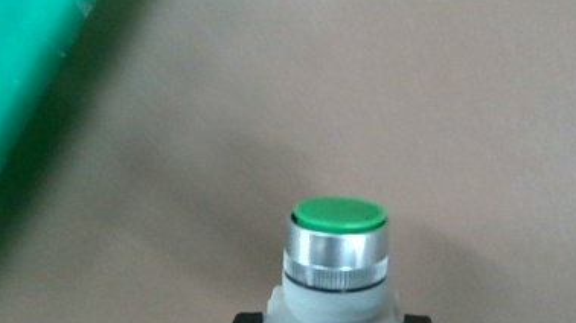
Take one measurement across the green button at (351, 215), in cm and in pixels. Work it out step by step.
Real span ≈ 2.3 cm
Opposite edges: (293, 215), (386, 215)
Span in the image = 386 - 293 = 93 px
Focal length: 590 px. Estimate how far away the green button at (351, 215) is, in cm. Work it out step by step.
Distance from the camera = focal length × real span / span in the image = 590 × 2.3 / 93 = 14.6 cm
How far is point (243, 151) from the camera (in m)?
0.23
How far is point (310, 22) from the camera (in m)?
0.22
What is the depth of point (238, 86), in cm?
22.4
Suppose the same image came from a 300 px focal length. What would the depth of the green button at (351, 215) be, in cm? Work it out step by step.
Distance from the camera = focal length × real span / span in the image = 300 × 2.3 / 93 = 7.4 cm
